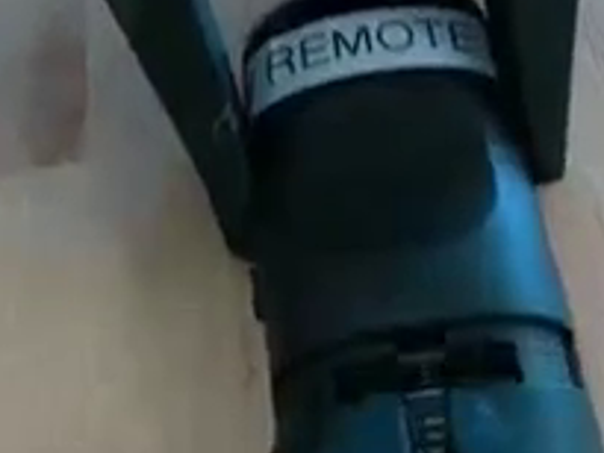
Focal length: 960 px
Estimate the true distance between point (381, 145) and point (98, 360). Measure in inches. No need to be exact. About 2 in apart.
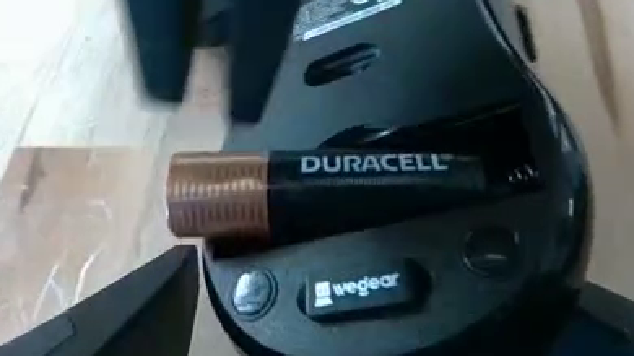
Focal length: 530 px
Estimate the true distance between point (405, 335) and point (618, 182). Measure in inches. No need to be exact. About 3 in apart.
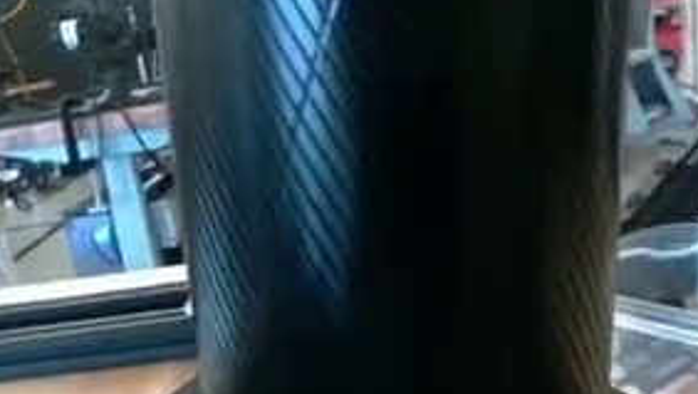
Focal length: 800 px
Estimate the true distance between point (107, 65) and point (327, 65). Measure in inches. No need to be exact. About 89 in apart.
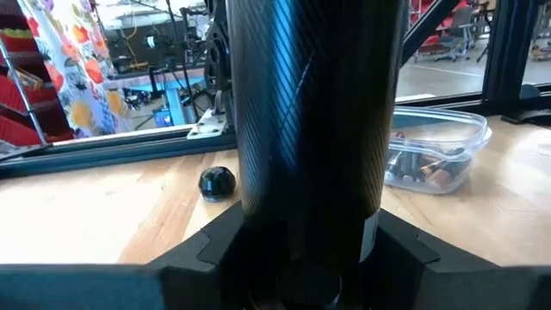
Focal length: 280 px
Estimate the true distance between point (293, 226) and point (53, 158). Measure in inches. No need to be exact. About 18 in apart.
